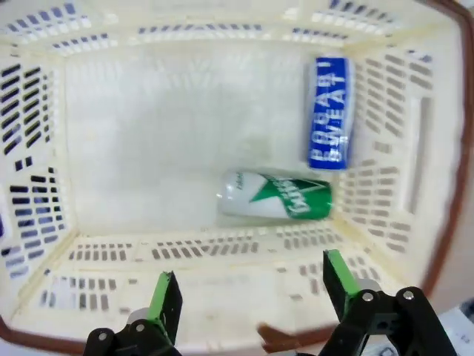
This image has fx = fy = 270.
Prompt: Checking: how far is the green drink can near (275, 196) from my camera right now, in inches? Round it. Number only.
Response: 12

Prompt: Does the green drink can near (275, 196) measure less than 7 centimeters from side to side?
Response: Yes

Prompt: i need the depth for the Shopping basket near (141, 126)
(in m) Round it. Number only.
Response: 0.30

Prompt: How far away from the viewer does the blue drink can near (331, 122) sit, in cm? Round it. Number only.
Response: 28

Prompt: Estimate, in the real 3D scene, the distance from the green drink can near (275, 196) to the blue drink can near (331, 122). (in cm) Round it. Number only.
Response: 10

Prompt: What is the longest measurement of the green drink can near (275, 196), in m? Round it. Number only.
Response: 0.13

